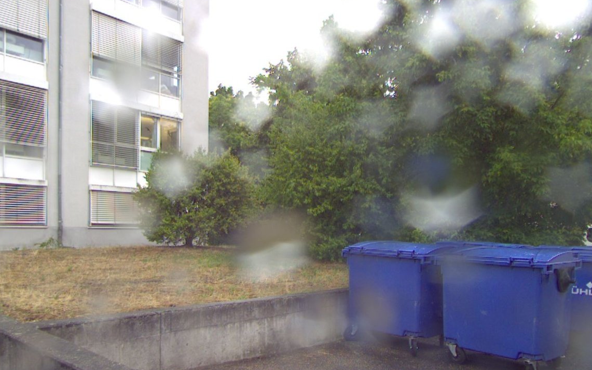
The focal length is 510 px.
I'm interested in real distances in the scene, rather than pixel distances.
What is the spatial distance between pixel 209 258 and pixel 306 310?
519cm

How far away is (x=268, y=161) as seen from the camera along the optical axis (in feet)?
40.9

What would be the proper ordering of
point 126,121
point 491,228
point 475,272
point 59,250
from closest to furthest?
point 475,272 → point 491,228 → point 59,250 → point 126,121

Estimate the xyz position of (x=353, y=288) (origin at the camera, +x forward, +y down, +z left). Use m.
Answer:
(6.97, 1.35, -0.76)

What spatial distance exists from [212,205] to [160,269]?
22.5 ft

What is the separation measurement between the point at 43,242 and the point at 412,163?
1105 centimetres

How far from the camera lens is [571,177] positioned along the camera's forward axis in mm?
11129

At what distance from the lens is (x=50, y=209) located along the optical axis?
1626 cm

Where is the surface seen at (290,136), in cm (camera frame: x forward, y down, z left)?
(1278, -113, 16)

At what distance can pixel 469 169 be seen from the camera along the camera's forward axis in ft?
39.5

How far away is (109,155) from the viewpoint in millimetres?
18318

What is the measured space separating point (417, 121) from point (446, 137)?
141 centimetres

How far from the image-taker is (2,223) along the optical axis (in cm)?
1493

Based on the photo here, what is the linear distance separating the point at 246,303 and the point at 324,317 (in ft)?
4.87

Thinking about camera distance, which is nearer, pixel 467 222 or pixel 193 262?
pixel 193 262

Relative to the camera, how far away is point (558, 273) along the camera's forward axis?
229 inches

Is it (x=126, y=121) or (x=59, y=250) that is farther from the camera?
(x=126, y=121)

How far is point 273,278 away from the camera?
26.6 feet

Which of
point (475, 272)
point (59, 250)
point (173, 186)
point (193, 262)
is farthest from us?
point (173, 186)

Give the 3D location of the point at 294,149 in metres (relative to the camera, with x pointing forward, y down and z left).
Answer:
(12.23, -0.79, 0.07)

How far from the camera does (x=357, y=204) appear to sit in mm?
11642

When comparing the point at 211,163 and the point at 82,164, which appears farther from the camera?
the point at 82,164

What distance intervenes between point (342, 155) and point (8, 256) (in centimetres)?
764
